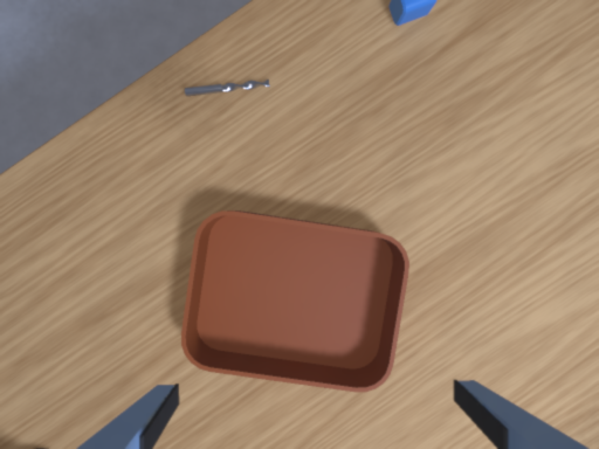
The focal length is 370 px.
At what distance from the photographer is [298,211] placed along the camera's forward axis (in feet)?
1.369

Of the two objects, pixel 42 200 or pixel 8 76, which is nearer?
pixel 42 200

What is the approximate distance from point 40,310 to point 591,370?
63.7 cm

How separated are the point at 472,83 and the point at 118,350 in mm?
499

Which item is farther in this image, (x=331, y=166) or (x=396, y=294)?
(x=331, y=166)

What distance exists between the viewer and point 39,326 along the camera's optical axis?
0.418 m

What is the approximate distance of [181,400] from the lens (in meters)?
0.425

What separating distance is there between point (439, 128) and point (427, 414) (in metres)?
0.330

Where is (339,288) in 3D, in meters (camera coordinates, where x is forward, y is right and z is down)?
(0.419, 0.046, 0.072)

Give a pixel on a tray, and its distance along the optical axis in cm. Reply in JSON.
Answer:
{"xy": [294, 301], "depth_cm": 41.9}

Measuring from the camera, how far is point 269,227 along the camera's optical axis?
0.414 meters

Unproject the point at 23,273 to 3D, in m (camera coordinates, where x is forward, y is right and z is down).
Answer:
(0.414, -0.308, 0.054)

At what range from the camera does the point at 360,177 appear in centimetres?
41.7

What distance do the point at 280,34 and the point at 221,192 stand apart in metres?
0.186

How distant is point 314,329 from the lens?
42.1 cm

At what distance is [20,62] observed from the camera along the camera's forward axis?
3.817ft

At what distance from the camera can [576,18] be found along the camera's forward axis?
413 mm
